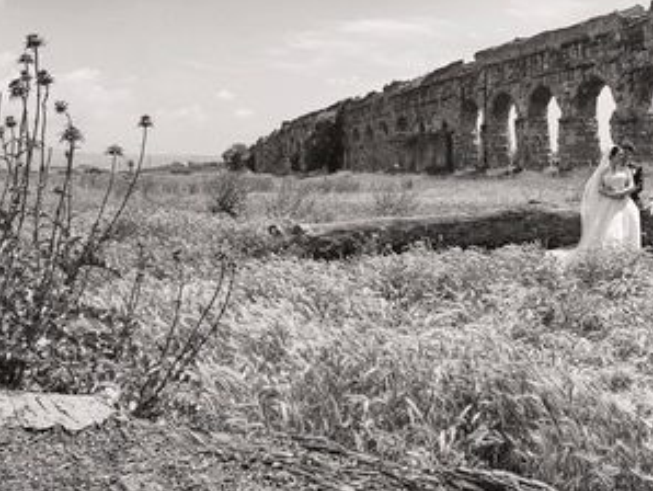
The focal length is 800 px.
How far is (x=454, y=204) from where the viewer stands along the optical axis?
43.1ft

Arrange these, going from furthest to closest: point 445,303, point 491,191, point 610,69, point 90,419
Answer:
point 610,69, point 491,191, point 445,303, point 90,419

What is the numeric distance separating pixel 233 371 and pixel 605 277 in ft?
12.6

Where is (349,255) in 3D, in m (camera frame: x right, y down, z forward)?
(0.27, 0.11, 9.09)

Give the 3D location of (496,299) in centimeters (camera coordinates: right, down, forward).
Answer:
(118, 37, 551)

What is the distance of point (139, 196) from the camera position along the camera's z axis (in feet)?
55.9

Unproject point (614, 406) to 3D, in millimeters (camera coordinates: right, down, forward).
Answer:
(1116, 621, 3071)

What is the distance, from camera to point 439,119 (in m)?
33.9

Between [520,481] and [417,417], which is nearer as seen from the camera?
[520,481]

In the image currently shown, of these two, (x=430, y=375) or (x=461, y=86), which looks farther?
(x=461, y=86)

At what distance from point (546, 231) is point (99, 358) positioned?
318 inches

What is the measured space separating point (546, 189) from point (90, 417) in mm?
18168

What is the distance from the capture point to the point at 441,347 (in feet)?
12.4

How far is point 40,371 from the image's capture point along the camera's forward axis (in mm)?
2963

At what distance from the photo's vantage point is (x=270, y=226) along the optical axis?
927cm

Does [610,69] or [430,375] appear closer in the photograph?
[430,375]

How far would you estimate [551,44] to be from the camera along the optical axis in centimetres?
2591

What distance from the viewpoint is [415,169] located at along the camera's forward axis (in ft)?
119

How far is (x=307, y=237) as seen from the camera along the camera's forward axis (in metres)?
9.04

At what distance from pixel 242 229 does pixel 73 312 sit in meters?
6.63

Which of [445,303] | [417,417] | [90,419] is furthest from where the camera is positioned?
[445,303]

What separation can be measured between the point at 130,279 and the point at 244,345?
9.10 feet

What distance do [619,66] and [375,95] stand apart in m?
17.9
